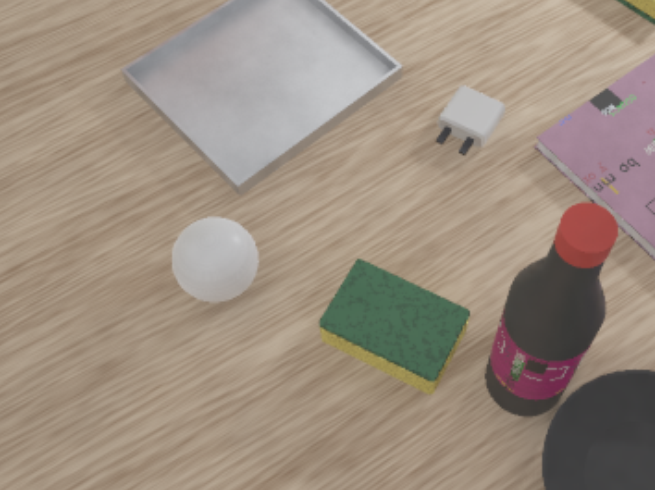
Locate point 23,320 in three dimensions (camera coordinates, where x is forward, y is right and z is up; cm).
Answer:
(68.3, -23.6, -5.9)

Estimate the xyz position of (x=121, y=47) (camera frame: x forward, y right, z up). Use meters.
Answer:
(0.812, -0.190, 0.184)

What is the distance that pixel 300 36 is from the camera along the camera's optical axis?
803 millimetres

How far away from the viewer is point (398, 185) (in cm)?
72.2

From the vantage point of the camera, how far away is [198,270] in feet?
2.070

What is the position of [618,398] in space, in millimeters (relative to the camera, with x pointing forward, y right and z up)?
(608, 213, -112)

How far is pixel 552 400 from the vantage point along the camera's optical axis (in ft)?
1.953

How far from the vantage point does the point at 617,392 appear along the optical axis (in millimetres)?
608

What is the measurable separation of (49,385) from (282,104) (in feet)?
1.003

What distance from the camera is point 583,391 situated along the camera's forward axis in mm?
603

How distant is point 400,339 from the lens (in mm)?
618

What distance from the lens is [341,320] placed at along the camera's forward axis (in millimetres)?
628

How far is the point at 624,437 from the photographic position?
1.981 feet
